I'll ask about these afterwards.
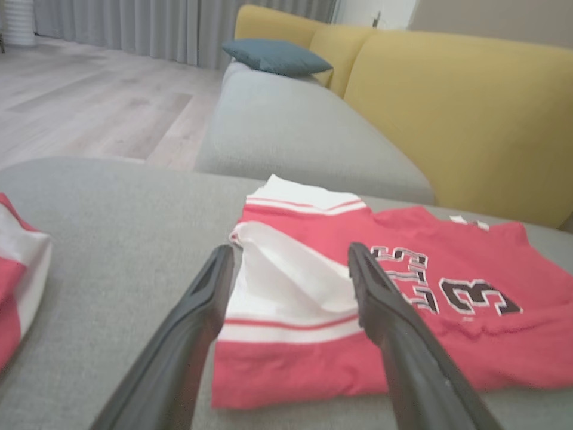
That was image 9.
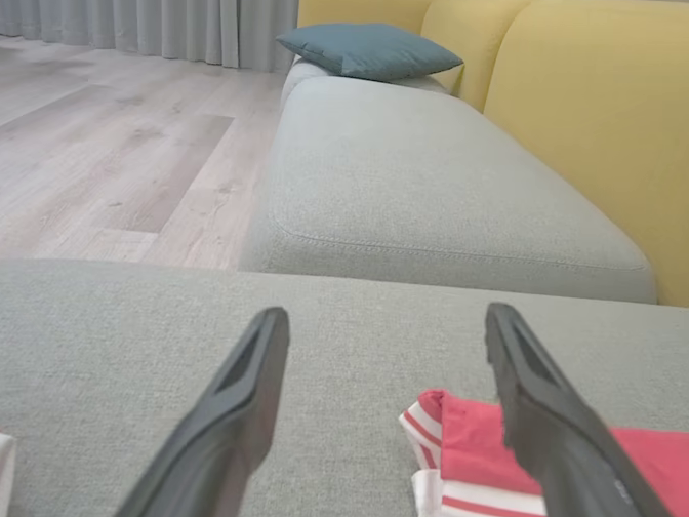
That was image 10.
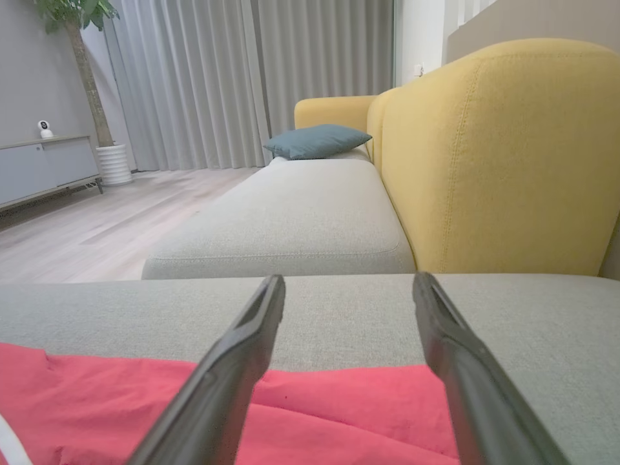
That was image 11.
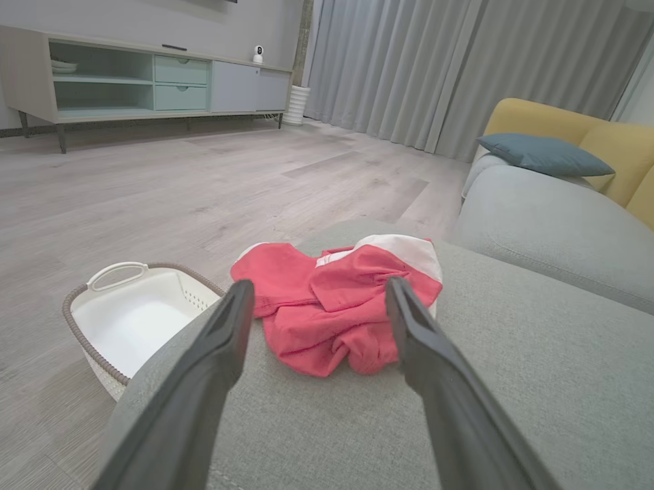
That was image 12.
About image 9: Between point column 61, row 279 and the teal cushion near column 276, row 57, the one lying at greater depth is the teal cushion near column 276, row 57.
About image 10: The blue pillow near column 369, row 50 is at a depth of 1604 millimeters.
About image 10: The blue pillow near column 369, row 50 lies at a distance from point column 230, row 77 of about 1819 millimeters.
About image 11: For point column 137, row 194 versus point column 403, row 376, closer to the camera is point column 403, row 376.
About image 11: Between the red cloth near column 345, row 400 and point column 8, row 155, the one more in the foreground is the red cloth near column 345, row 400.
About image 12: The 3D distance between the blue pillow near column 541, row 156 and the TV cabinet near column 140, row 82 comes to 2071 millimeters.
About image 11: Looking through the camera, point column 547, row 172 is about 442 millimeters away.
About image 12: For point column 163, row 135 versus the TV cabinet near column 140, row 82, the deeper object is point column 163, row 135.
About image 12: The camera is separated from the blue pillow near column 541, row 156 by 1566 millimeters.
